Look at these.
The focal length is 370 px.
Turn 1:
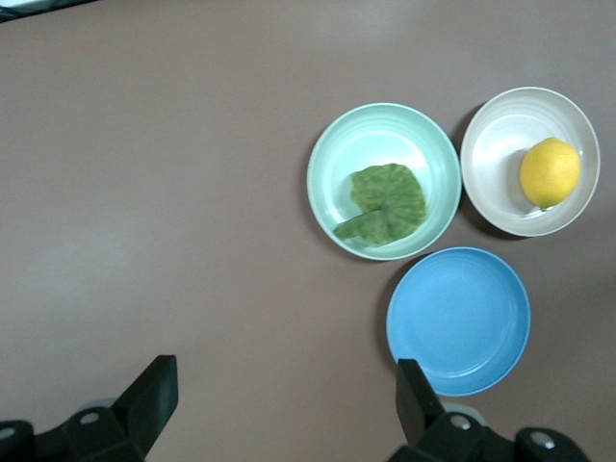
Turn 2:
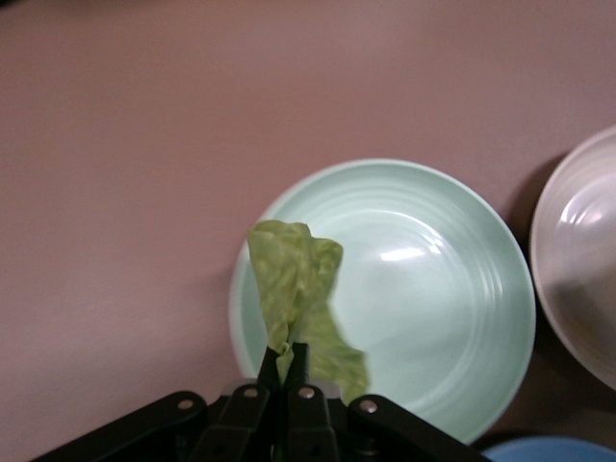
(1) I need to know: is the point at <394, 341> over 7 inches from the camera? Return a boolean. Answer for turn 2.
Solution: true
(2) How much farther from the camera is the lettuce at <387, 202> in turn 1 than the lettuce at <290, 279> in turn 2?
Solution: 13.4 inches
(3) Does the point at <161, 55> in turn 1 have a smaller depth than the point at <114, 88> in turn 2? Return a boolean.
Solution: false
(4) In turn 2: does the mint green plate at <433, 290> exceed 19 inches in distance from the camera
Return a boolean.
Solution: false
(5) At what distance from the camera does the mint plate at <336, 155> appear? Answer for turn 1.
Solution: around 19.1 inches
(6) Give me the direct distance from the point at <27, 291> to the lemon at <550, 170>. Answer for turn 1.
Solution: around 26.4 inches
